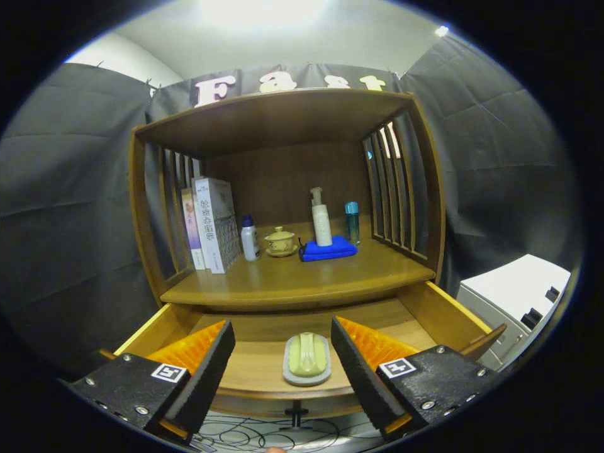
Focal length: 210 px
Which one is closer to the lens, the wooden cabinet seen at (272, 119) or the pump bottle seen at (320, 220), in this image? wooden cabinet
Which one is closer to the lens, the green soap seen at (307, 355) or the folded blue cloth seen at (327, 250), in this image? green soap
Which one is closer to the lens, the white bottle seen at (249, 239) or the surface at (440, 304), in this image? surface at (440, 304)
Which one is closer to the lens, the surface at (124, 231) or the lidded yellow cup seen at (280, 241), in this image? lidded yellow cup seen at (280, 241)
Which one is closer to the lens, the surface at (178, 169) or the surface at (182, 130), in this image? surface at (182, 130)
Which one is closer to the lens, the surface at (401, 196) or the teal bottle seen at (351, 221), in this image? surface at (401, 196)
Distance of the surface at (146, 272) from the lens? Report lengths in centimeters. Digits only. 29.4
